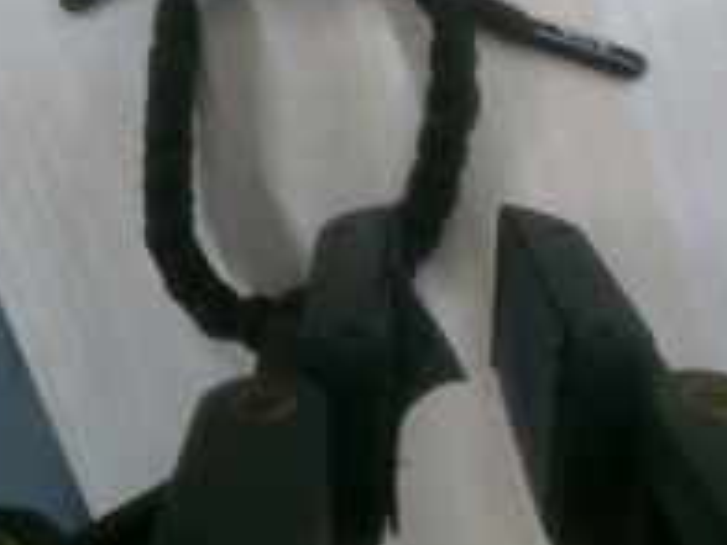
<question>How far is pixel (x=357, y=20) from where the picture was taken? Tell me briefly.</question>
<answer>11.9 centimeters or so.</answer>
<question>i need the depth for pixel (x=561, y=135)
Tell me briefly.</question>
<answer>I'd say 12.1 centimeters.</answer>
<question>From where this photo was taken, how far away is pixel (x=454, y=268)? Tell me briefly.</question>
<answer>Close to 12.7 centimeters.</answer>
